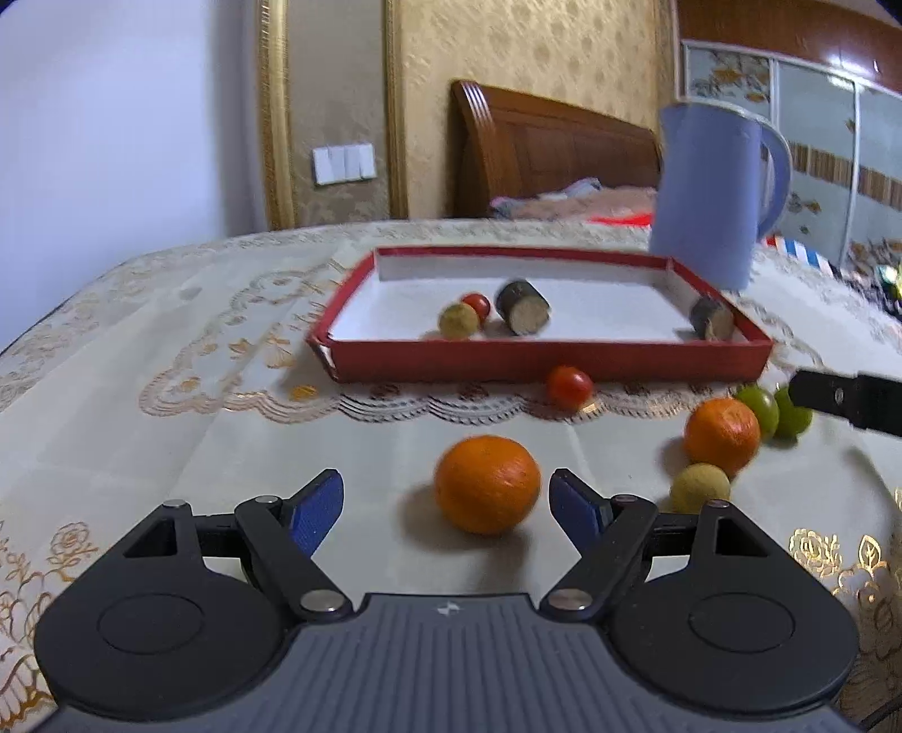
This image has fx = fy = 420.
- For the orange located at (486, 479) to end up at the yellow-green ball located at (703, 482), does it shift right or left?
- right
- If the orange located at (486, 479) were slid to the red tray located at (618, 324), which way would it move in the image, down or up?
- up
- Is the orange located at (486, 479) too wide for a 2 centimetres grip? (Y/N)
- Y
- If the small red tomato located at (568, 385) were pushed to the orange located at (486, 479), would it move closer to the viewer or farther from the viewer?
- closer
- On screen, relative to the red tray located at (618, 324), is the yellow-green ball up or down?
- down
- With the wrist camera held in place, toward which side should the red tray located at (618, 324) be moved to centre it horizontally in the image?
- left
- Does the small red tomato located at (568, 385) span less than 4 centimetres in width? (Y/N)
- Y
- Does moving the yellow-green ball to where the small red tomato located at (568, 385) is mean moving it farther from the camera or closer to the camera?
- farther
